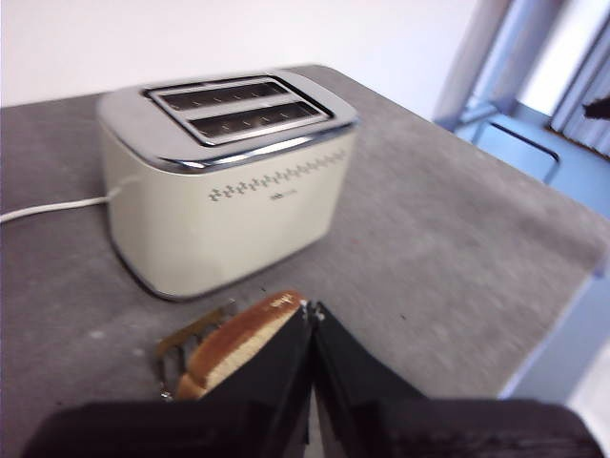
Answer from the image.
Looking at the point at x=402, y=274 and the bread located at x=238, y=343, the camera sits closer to the bread located at x=238, y=343.
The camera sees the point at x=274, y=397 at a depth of 8.0cm.
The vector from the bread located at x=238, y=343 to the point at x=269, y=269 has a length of 24.4cm.
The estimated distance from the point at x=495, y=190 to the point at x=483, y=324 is 34.9cm.
